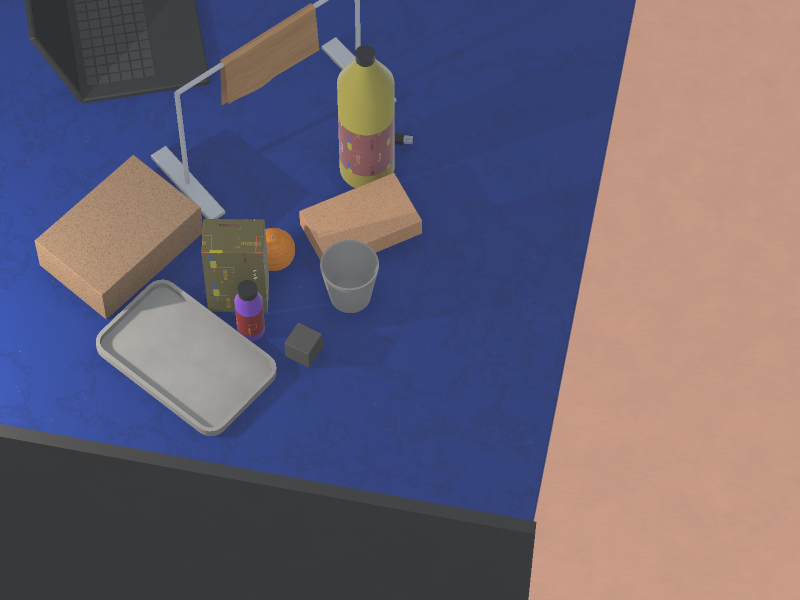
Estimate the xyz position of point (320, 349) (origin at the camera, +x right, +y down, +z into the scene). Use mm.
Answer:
(-123, 76, 4120)

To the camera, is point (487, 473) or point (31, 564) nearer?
point (487, 473)

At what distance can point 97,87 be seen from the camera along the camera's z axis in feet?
14.319

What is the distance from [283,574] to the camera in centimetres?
411.6

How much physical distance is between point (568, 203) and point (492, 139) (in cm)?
17.1

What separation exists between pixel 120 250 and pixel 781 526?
132.5 cm

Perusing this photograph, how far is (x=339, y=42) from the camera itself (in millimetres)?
4412

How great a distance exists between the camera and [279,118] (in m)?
4.348

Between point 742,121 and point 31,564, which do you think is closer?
point 31,564

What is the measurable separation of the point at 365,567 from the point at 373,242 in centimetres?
51.7

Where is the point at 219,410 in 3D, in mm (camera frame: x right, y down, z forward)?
(-275, 168, 4067)

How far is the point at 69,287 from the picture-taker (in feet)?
13.692

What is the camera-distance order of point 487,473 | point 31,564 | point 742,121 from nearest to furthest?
point 487,473, point 31,564, point 742,121

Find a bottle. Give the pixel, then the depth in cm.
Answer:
(249, 311), 405.9 cm

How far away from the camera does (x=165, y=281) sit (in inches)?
164.18

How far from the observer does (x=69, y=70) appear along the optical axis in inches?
170.32

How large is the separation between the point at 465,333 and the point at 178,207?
49.0 cm

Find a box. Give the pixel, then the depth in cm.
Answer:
[363,217], 420.3 cm

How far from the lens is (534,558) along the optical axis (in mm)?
4659
